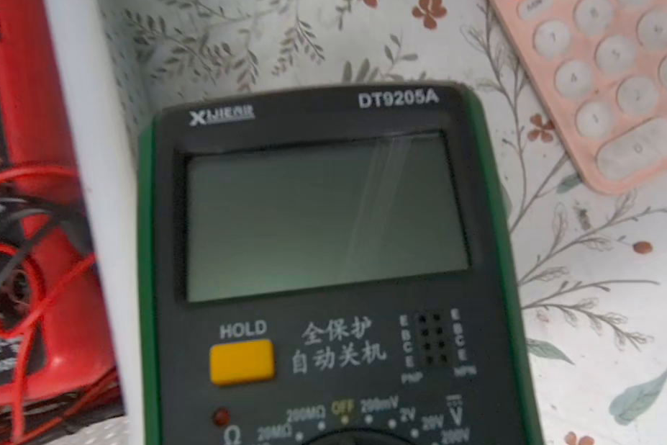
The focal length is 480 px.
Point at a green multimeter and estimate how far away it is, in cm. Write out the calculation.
Location: (329, 309)
Endpoints: (152, 408), (535, 403)
Size in the image = √((535 - 152)² + (408 - 403)²) = 383 px
Actual size ≈ 7.1 cm
Depth = focal length × actual size / size in the image = 480 × 7.1 / 383 = 8.9 cm
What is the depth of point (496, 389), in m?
0.09
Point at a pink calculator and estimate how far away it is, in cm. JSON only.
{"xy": [620, 24], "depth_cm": 22.7}
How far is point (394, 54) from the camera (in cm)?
25.4
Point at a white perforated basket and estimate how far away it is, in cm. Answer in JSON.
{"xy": [120, 248], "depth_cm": 15.3}
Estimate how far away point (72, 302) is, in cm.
18.6
